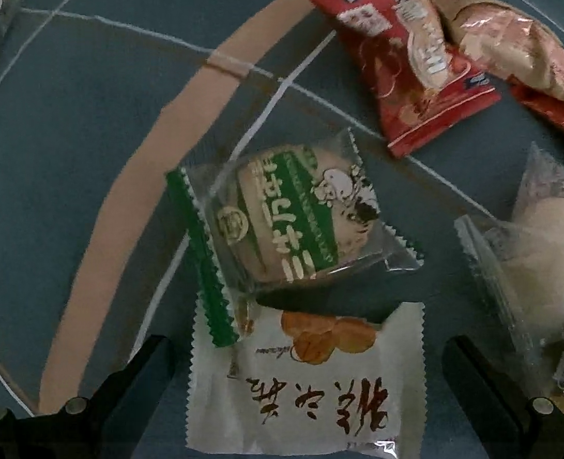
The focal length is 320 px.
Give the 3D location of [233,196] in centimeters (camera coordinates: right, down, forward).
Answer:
(-1.6, -1.1, 10.3)

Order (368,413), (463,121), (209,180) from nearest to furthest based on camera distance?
1. (368,413)
2. (209,180)
3. (463,121)

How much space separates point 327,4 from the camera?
0.109 metres

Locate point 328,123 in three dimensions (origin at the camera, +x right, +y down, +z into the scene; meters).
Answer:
(0.019, -0.046, 0.132)

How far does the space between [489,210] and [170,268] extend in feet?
0.464

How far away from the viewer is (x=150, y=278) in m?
0.122

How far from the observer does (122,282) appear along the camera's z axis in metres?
0.122

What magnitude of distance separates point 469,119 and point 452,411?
138 millimetres

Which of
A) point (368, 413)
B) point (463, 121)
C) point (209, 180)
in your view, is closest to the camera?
point (368, 413)

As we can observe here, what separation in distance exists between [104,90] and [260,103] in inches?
3.57

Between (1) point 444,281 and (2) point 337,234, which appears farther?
(1) point 444,281

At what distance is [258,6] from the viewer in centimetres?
15.0

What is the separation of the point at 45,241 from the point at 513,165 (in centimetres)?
23.8

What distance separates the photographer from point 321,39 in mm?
143

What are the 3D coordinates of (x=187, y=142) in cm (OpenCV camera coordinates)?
(-4.2, -3.9, 13.3)

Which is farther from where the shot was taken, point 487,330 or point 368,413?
point 487,330

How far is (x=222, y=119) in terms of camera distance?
0.442 ft

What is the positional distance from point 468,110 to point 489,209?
1.87 inches

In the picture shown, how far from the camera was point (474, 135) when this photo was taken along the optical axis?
13.0 centimetres

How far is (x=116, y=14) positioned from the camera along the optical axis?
6.23 inches

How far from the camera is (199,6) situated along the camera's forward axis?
153mm

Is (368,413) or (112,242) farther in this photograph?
(112,242)

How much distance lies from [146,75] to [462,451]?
0.791ft
